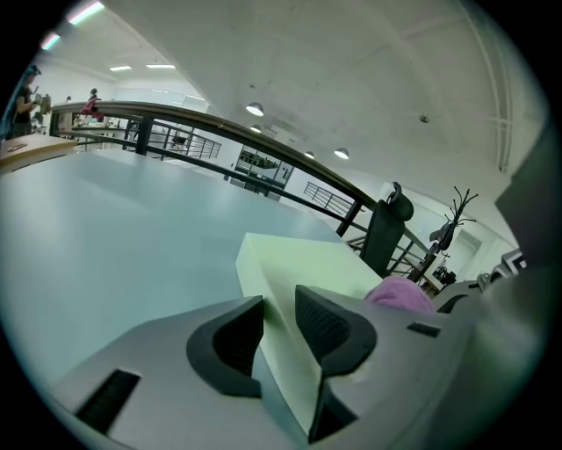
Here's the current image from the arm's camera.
depth of the slab at (298, 260)
Use centimeters. Answer: 15.3 cm
Find which of the spot at pixel (176, 257) and the spot at pixel (318, 199) lies farther from the camera. Answer: the spot at pixel (318, 199)
60 cm: is the spot at pixel (198, 218) farther than that from the camera? Yes or no? Answer: no
How far does the camera sit from the spot at pixel (405, 218)? Use centimeters. Answer: 71.8 cm
How far from the camera would you say the spot at pixel (256, 303) is? Use centimeters. Answer: 9.6 cm
Compute the depth of the spot at pixel (212, 282) in camera coordinates. Use centimeters. Answer: 13.5 cm
Determine the distance from the spot at pixel (318, 199) to the slab at (298, 260). Use centimeters. Answer: 621.0 cm
